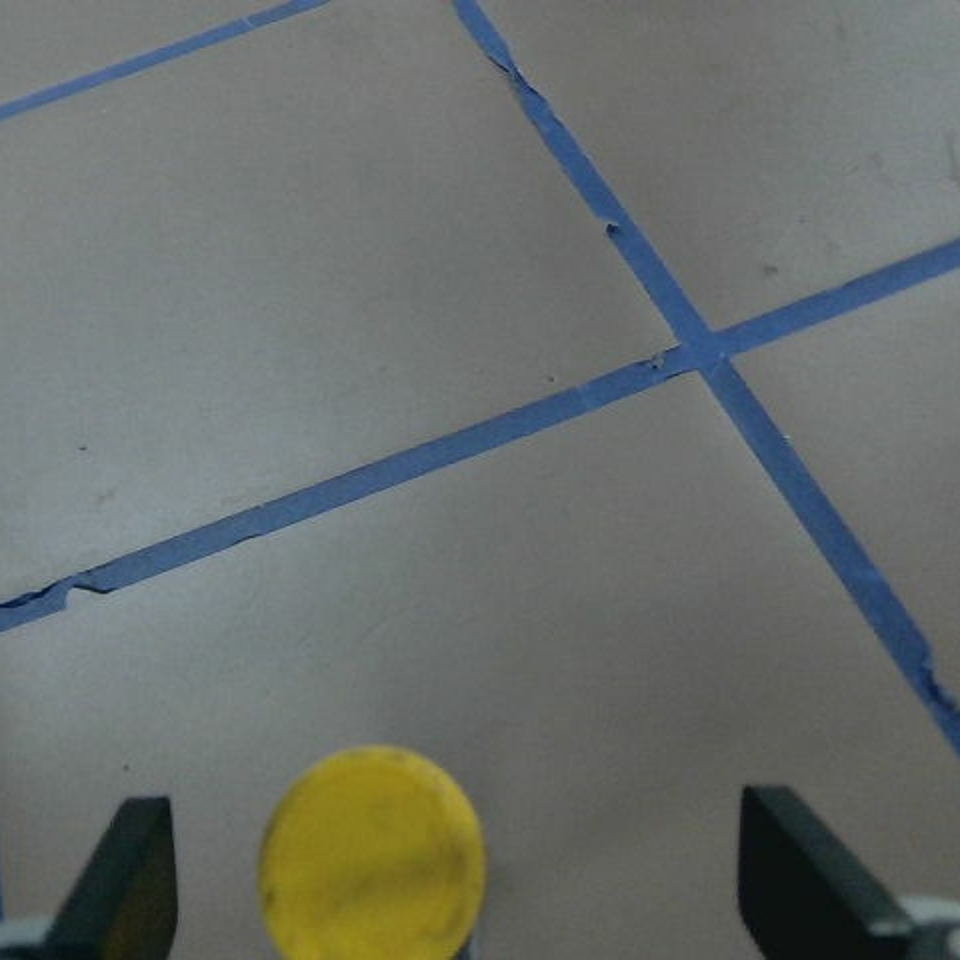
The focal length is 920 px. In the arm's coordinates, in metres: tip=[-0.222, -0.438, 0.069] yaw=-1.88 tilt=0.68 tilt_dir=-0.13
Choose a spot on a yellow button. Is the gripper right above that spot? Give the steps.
Yellow button: pixel (371, 871)
Spot straight below the gripper: (451, 821)
Gap right in the picture ≈ -0.015 m
Gap up in the picture ≈ -0.007 m
Picture right, in the arm's axes = (cos(yaw), sin(yaw)) = (cos(-1.88), sin(-1.88)) = (-0.304, -0.953)
Picture up, in the arm's axes = (-sin(yaw), cos(yaw)) = (0.953, -0.304)
Move = gap right * picture right + gap up * picture up = -0.015 * (-0.304, -0.953) + (-0.007) * (0.953, -0.304) = (-0.002, 0.016) m
Target = tip + move = (-0.222, -0.438) + (-0.002, 0.016) = (-0.224, -0.422) m
Length of the move = sqrt((-0.002)^2 + 0.016^2) = 0.016 m
Lined up (within 0.02 m)? 0.016 < 0.02, so yes
